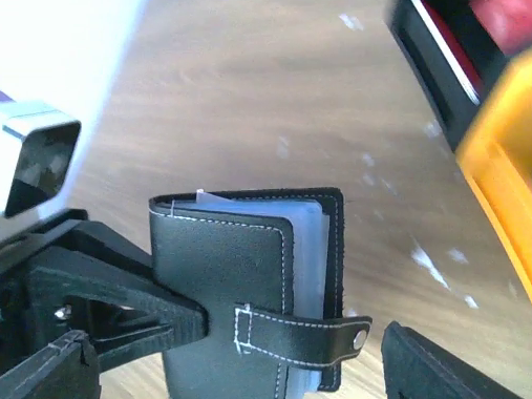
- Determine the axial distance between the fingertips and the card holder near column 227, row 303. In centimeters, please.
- 6.8 cm
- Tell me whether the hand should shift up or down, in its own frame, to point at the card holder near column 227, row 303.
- down
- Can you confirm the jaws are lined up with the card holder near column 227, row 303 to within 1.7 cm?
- no
